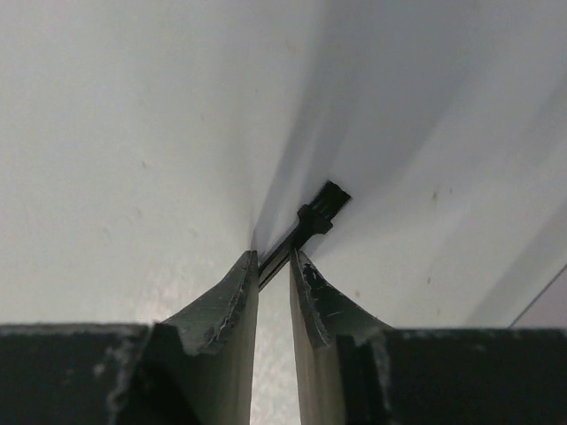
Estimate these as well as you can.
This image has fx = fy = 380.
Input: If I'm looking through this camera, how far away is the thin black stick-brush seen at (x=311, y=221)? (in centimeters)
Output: about 14.1 centimeters
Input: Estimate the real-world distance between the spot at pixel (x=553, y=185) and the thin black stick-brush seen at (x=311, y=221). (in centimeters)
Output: about 8.4 centimeters
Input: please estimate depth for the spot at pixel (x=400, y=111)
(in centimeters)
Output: about 12.4 centimeters
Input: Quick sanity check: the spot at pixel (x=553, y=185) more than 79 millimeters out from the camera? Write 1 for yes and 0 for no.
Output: 1
